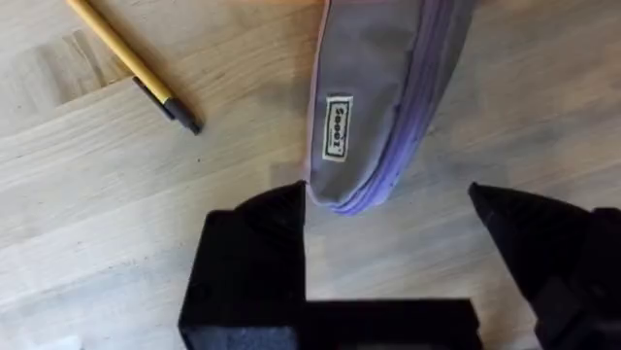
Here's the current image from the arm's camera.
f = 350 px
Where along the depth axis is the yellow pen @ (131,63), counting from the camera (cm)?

26.7 cm.

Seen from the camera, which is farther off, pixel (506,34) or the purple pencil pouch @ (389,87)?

Pixel (506,34).

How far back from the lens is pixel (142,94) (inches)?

11.0 in.

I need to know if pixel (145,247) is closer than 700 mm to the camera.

Yes.

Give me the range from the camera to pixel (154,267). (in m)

0.298 m.

